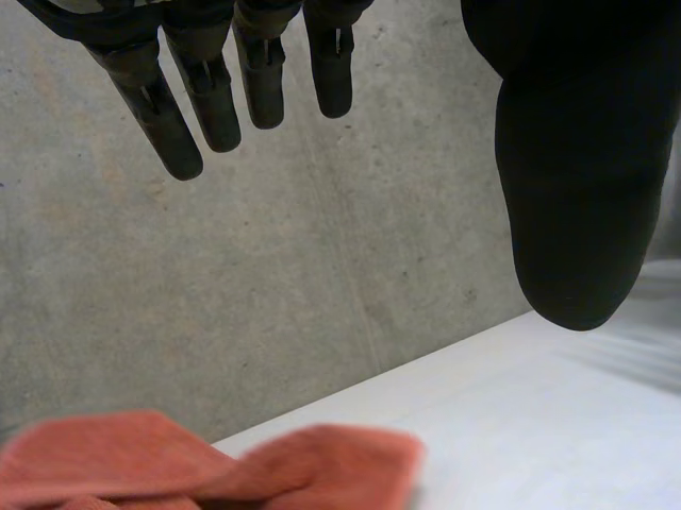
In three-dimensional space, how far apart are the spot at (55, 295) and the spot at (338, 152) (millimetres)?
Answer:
486mm
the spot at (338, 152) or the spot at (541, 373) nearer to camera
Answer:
The spot at (541, 373)
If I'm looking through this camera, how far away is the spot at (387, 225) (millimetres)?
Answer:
733mm
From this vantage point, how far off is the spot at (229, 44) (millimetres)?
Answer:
658mm
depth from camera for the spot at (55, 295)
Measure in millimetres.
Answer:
605mm
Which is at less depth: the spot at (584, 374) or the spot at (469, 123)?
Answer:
The spot at (584, 374)
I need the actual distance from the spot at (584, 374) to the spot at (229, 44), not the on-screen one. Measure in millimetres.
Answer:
696mm
